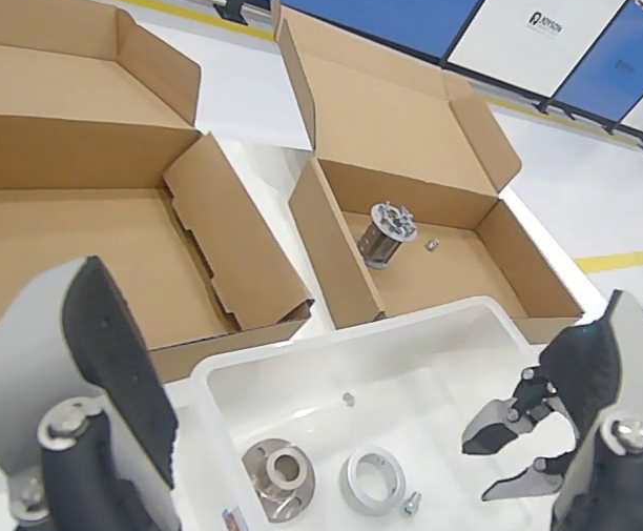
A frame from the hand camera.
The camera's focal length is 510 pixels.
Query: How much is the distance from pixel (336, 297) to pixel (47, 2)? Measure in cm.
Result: Just about 43.1cm.
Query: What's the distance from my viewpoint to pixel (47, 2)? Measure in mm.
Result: Looks like 527mm.
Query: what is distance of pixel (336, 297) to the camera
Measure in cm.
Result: Roughly 47.2cm.
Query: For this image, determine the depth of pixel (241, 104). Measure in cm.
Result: That's 164.6cm.
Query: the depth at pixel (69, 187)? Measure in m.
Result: It's roughly 0.455m from the lens.
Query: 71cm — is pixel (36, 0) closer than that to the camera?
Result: Yes.
